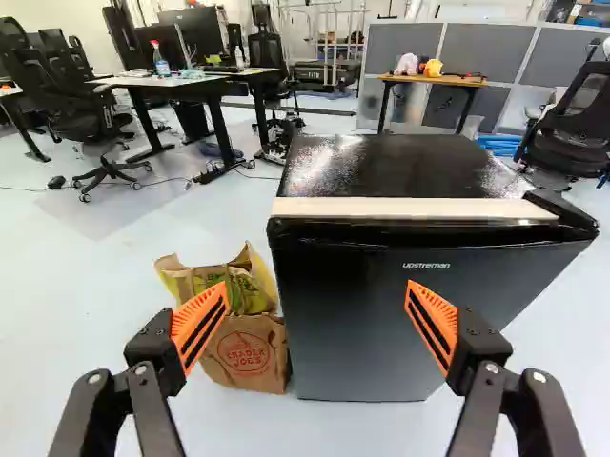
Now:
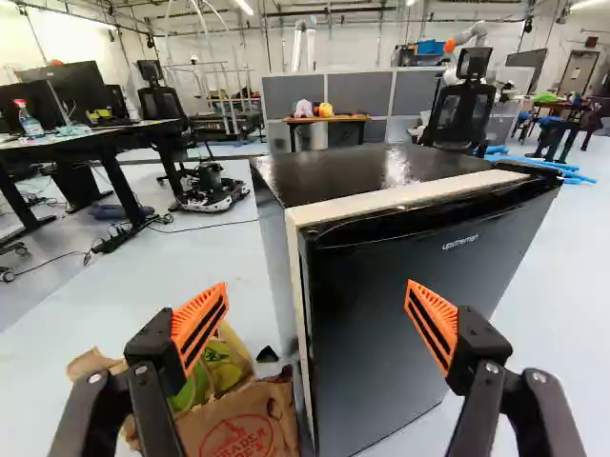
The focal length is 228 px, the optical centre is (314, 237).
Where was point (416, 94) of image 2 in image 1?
[562, 61]
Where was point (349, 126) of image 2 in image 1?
[456, 91]
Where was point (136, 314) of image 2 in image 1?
[211, 238]
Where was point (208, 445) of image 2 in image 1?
[223, 343]
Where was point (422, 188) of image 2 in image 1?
[408, 204]
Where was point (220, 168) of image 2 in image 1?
[303, 124]
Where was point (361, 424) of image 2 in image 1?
[332, 379]
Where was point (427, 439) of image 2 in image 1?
[395, 421]
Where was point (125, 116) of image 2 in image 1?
[232, 64]
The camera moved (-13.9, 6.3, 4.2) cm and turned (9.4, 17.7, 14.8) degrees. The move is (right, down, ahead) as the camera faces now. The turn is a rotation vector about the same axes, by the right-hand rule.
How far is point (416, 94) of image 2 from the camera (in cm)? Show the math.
Same point in image 1: (562, 61)
Lens distortion: too large to triangulate
Estimated depth ~ 286.0 cm
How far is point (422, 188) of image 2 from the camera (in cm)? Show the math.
Same point in image 1: (408, 204)
Lens distortion: small
Without the rotation = (408, 204) rotated by (-9.4, -17.7, -14.8) degrees = (327, 230)
Disparity in x = 327 - 422 = -95 px
Pixels from centre = 327 - 314 = 13 px
Depth = (focal length * move right - pixels from centre * move ahead) / disparity = (228 * (-13.9) - 13 * 4.2) / (-95) = (-3169.2 - 54.6) / (-95) = -3223.8 / (-95) = 33.9 cm
